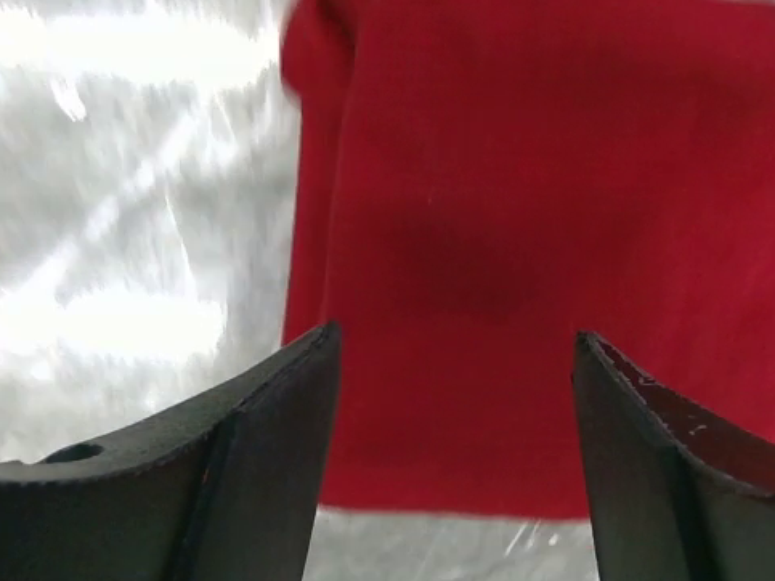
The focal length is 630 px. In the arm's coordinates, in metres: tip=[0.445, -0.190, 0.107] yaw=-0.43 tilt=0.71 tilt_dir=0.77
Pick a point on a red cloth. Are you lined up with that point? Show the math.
Red cloth: pixel (559, 142)
Spot straight below the gripper: (413, 285)
Offset right in the picture: about 0.048 m
Offset up in the picture: about 0.045 m
Picture right, in the arm's axes = (cos(yaw), sin(yaw)) = (cos(-0.43), sin(-0.43)) = (0.909, -0.417)
Picture up, in the arm's axes = (-sin(yaw), cos(yaw)) = (0.417, 0.909)
Move = offset right * picture right + offset up * picture up = 0.048 * (0.909, -0.417) + 0.045 * (0.417, 0.909) = (0.062, 0.021) m
New position = tip + move = (0.445, -0.190) + (0.062, 0.021) = (0.507, -0.169) m
Distance to move = sqrt(0.062^2 + 0.021^2) = 0.065 m
Lined up (within 0.02 m)? 0.065 >= 0.02, so no
